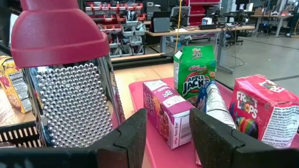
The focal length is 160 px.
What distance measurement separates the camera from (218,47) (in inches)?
111.22

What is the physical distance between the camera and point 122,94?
464 millimetres

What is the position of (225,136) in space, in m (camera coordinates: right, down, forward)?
(0.031, 0.021, 0.064)

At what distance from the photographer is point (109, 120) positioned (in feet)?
0.56

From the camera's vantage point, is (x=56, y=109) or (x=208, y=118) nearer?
(x=208, y=118)

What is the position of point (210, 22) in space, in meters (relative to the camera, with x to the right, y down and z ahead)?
(0.962, -0.975, 2.533)

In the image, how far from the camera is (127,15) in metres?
2.06

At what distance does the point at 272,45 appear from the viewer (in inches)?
173.39

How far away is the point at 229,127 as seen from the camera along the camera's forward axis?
7.3cm

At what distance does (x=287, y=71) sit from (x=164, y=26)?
2.33 m

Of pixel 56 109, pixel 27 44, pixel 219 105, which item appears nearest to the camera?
pixel 27 44

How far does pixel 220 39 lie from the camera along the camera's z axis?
2710mm

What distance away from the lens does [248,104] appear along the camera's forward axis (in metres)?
0.20

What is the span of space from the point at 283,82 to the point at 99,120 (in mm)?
2940

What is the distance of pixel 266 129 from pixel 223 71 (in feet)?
9.64

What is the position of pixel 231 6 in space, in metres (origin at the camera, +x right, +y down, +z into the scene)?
(2.569, -2.424, 5.008)

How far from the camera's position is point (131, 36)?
2.14 metres

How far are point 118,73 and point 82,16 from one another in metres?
0.49

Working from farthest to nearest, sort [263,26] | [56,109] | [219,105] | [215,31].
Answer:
[263,26], [215,31], [219,105], [56,109]

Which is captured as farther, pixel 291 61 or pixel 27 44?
pixel 291 61

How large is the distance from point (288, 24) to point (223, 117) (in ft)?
22.15

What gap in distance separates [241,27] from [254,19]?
354.1cm

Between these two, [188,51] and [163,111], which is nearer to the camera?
[163,111]
